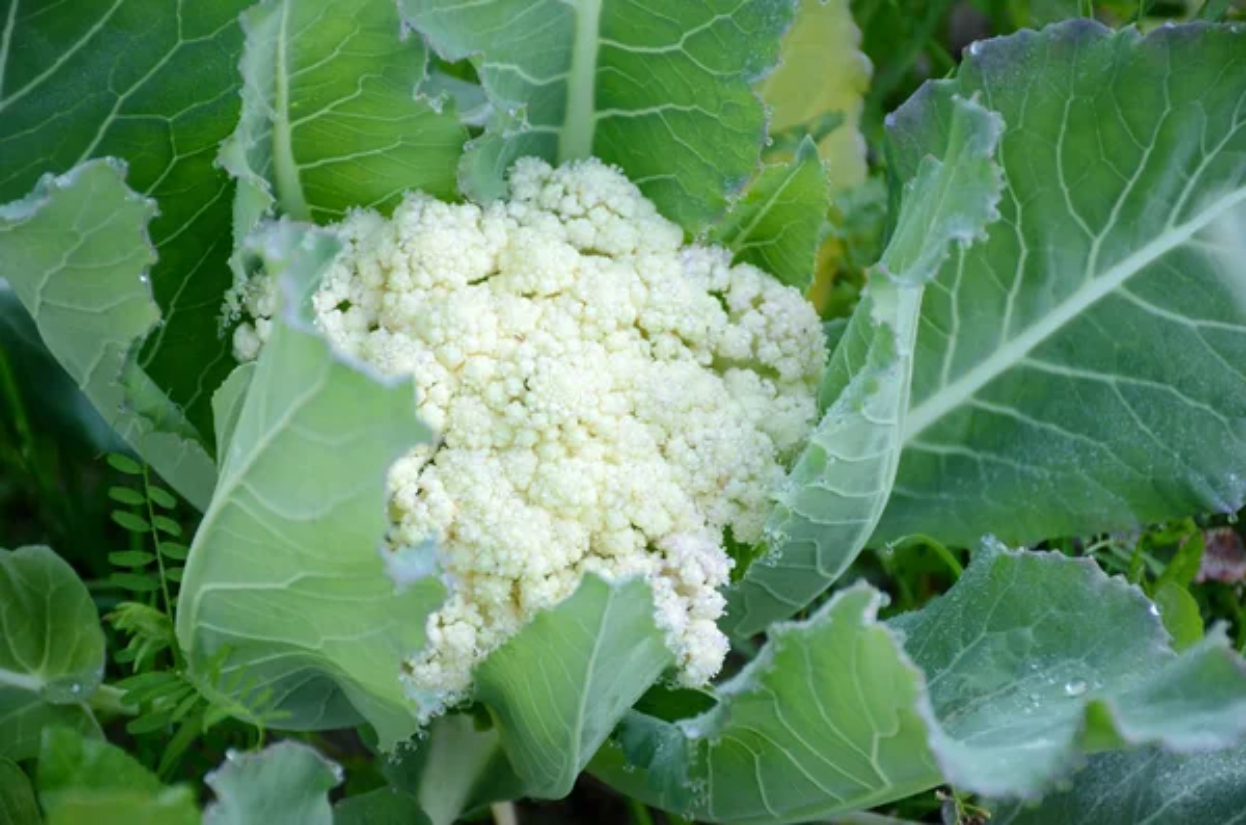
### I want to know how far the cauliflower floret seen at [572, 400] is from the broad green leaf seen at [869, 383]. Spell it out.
ninety-five millimetres

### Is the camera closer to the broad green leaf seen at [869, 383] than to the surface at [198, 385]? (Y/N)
Y

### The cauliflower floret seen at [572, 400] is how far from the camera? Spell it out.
six hundred fifty-nine millimetres

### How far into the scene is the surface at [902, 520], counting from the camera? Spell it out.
seven hundred seventy-two millimetres

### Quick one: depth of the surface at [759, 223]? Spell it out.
seven hundred thirty millimetres

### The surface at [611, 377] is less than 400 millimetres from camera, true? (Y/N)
N

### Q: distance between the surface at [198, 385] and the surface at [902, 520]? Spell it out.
two hundred forty-eight millimetres

